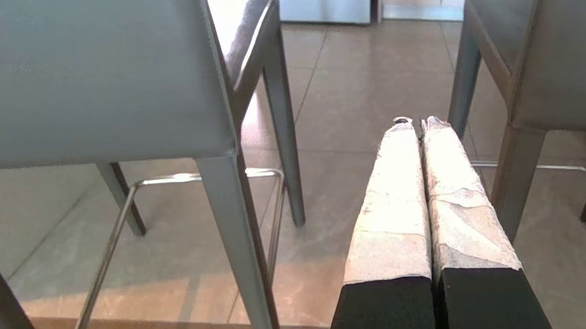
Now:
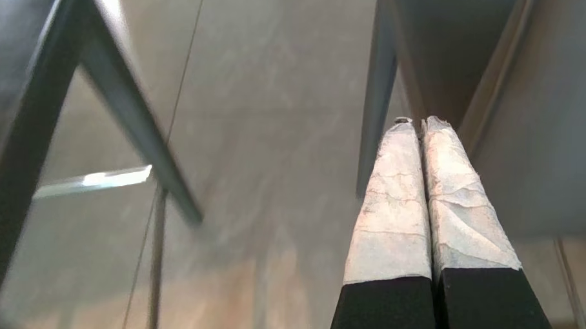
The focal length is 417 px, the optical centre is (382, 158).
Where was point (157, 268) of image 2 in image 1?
[275, 234]
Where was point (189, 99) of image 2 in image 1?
[298, 141]
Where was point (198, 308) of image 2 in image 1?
[297, 286]
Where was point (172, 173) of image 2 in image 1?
[293, 166]
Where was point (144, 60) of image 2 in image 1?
[266, 113]
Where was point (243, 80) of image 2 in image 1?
[342, 130]
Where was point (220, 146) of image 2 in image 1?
[321, 173]
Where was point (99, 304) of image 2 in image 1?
[220, 274]
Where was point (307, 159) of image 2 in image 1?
hidden
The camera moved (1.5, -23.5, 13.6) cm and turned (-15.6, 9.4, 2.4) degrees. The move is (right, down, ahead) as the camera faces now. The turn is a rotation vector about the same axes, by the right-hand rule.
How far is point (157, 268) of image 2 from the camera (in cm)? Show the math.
In image 1: (275, 234)
Lens distortion: small
Corrected for the turn = (275, 234) rotated by (15.6, -9.4, -2.4) degrees = (201, 126)
Disparity in y = 126 − 268 = -142 px
Pixels from centre = 126 − 158 = -32 px
Depth = (focal length × move down − pixels from centre × move ahead) ÷ disparity = (417 × (-23.5) − (-32) × 13.6) ÷ (-142) = (-9799.5 − (-435.2)) ÷ (-142) = -9364.3 ÷ (-142) = 65.9 cm
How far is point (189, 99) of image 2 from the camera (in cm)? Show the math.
In image 1: (298, 141)
Lens distortion: small
Corrected for the turn = (298, 141) rotated by (15.6, -9.4, -2.4) degrees = (214, 24)
Disparity in y = 24 − 99 = -75 px
Pixels from centre = 24 − 158 = -134 px
Depth = (focal length × move down − pixels from centre × move ahead) ÷ disparity = (417 × (-23.5) − (-134) × 13.6) ÷ (-75) = (-9799.5 − (-1822.4)) ÷ (-75) = -7977.1 ÷ (-75) = 106.4 cm
